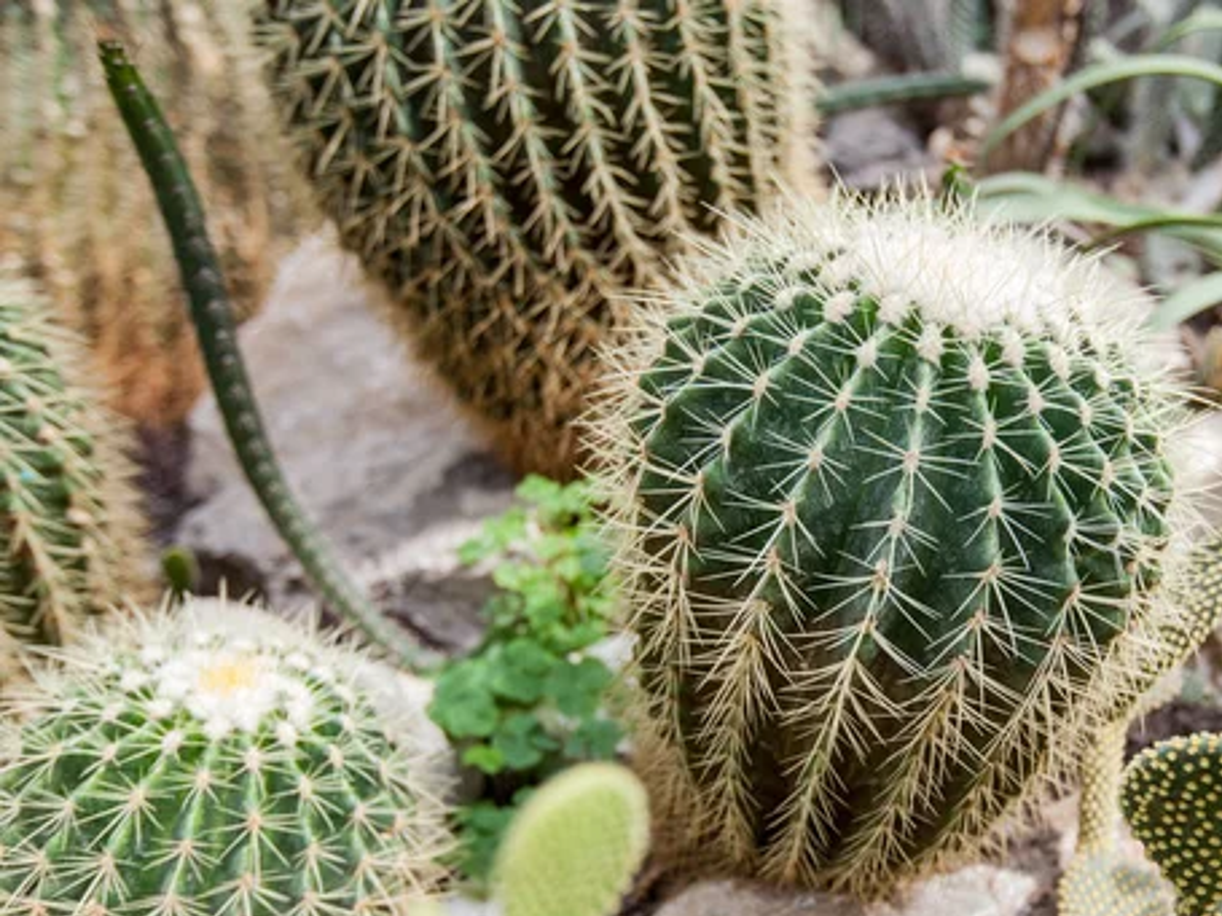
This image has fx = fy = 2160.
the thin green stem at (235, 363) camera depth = 104.9 cm
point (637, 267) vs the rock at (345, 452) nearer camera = point (637, 267)
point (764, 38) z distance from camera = 105.8 cm
